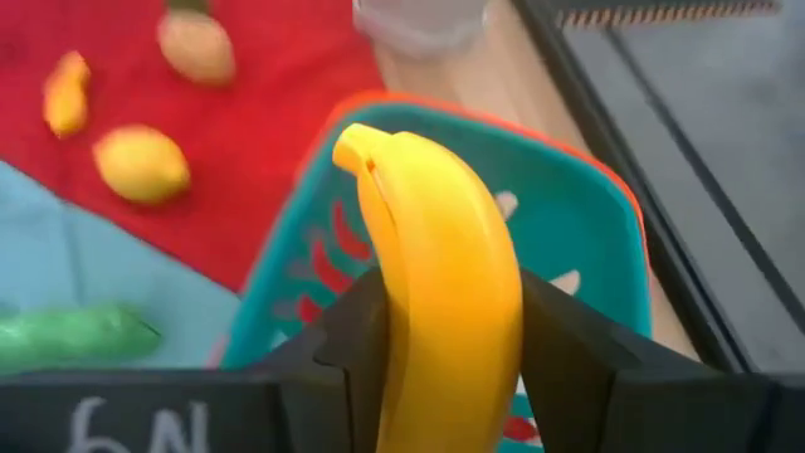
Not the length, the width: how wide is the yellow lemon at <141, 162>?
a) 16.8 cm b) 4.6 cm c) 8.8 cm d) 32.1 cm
b
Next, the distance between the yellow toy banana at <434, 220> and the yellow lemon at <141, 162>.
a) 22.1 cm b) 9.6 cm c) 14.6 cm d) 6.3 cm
a
